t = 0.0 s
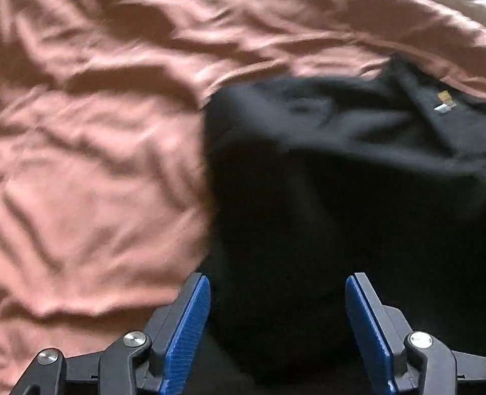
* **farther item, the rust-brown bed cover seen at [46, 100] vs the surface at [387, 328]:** the rust-brown bed cover seen at [46, 100]
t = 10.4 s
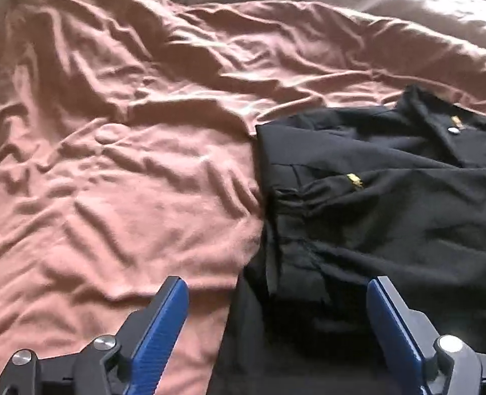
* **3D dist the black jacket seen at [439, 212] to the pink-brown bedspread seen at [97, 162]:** 15.9 in
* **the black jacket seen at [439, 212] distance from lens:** 10.4 in
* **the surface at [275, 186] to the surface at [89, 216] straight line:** 8.0 in
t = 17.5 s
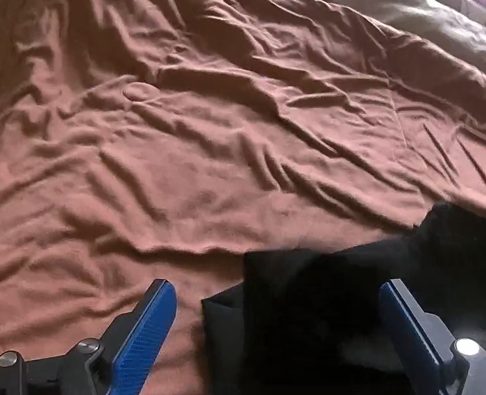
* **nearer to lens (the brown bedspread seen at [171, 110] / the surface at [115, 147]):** the surface at [115, 147]
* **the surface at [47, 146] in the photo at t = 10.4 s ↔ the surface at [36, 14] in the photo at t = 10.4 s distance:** 13.2 in
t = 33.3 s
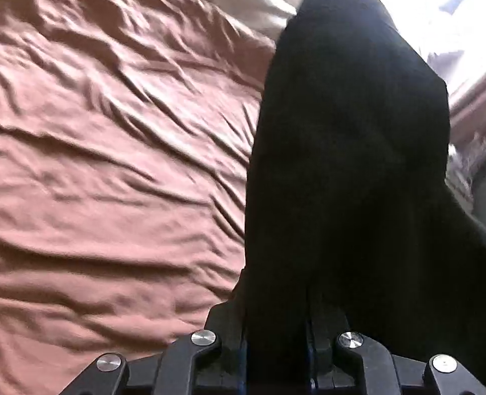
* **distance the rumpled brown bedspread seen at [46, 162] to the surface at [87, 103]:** 5.1 in
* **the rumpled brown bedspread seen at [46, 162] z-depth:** 11.7 in
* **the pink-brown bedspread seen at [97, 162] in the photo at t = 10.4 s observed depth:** 14.4 in
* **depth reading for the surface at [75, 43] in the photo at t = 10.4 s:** 17.4 in
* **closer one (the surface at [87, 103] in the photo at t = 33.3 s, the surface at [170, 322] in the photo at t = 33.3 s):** the surface at [170, 322] in the photo at t = 33.3 s
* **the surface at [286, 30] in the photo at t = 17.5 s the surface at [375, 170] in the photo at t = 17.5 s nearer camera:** the surface at [375, 170] in the photo at t = 17.5 s
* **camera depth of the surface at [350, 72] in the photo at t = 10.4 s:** 18.9 in
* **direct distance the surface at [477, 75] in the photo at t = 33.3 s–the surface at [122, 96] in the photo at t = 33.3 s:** 76.7 in
